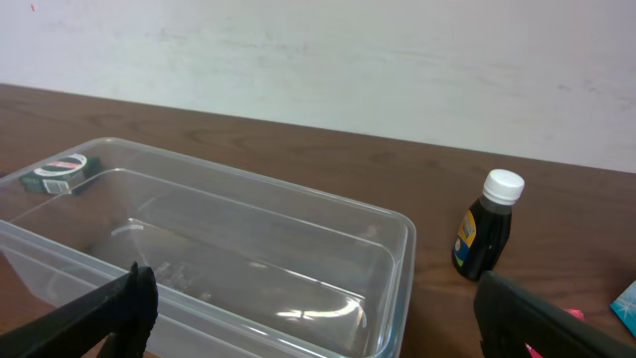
To close the horizontal gap between the bottle at 484,228 and the gripper by moving only the gripper, should it be shifted right or left? Answer: Right.
To push the bottle at 484,228 out of the shot without it ever being centred, should the camera turn right or left? Answer: Left.
From which side should air be blown at the white cap at 504,183 to move it away from the photo's middle, left or right? Answer: Left.
